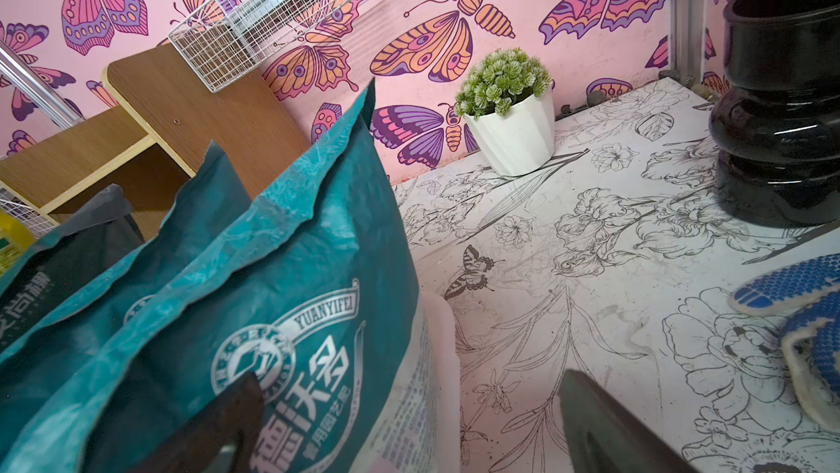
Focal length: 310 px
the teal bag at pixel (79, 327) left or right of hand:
Left
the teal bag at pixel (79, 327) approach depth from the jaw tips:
3cm
